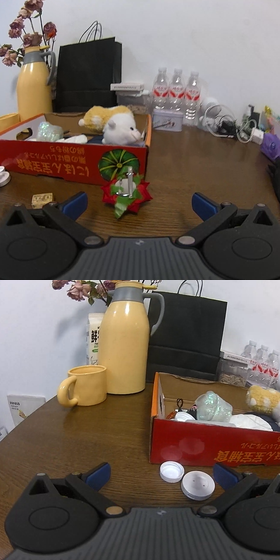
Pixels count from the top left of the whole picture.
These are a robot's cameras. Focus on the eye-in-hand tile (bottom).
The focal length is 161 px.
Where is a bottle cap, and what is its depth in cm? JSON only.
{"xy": [172, 471], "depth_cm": 19.0}
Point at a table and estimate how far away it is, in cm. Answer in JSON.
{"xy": [87, 435], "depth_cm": 24.7}
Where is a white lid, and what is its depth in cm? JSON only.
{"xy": [182, 416], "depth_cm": 27.0}
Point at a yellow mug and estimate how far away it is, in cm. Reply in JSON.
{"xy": [85, 387], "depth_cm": 31.3}
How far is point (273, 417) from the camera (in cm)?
27.3
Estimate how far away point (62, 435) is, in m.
0.24
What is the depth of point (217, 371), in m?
0.52
